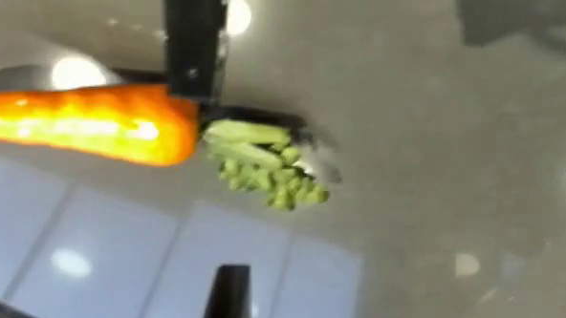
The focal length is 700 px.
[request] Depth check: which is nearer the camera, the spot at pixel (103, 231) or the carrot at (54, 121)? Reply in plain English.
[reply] Comparing the spot at pixel (103, 231) with the carrot at (54, 121), the nearer to the camera is the carrot at (54, 121).
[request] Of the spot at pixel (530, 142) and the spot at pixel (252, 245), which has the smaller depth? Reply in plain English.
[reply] Depth-wise, of the spot at pixel (530, 142) and the spot at pixel (252, 245), the nearer is the spot at pixel (530, 142).
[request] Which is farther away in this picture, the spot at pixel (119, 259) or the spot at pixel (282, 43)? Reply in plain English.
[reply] Comparing how far the spot at pixel (119, 259) and the spot at pixel (282, 43) are from the camera, the farther is the spot at pixel (119, 259).
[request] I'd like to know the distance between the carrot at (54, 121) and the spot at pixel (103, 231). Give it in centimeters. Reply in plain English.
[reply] The carrot at (54, 121) and the spot at pixel (103, 231) are 14.7 cm apart.
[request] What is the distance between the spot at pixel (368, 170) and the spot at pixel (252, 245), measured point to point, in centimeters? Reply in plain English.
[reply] The Euclidean distance from the spot at pixel (368, 170) to the spot at pixel (252, 245) measures 10.6 cm.
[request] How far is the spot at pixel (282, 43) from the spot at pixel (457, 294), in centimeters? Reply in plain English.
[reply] The direct distance between the spot at pixel (282, 43) and the spot at pixel (457, 294) works out to 20.3 cm.
